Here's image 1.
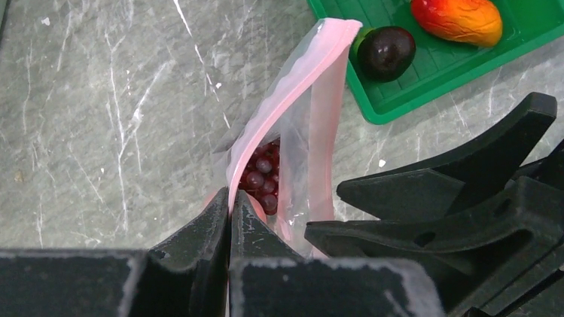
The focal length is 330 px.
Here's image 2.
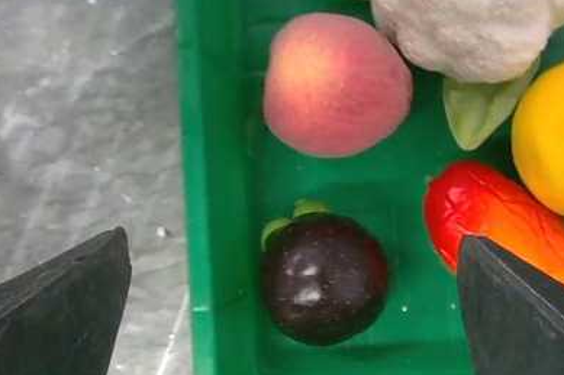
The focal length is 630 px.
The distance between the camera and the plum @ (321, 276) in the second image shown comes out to 285 millimeters.
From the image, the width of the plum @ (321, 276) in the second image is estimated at 62 millimeters.
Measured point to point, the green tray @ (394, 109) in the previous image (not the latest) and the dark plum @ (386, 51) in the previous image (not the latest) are 66 millimeters apart.
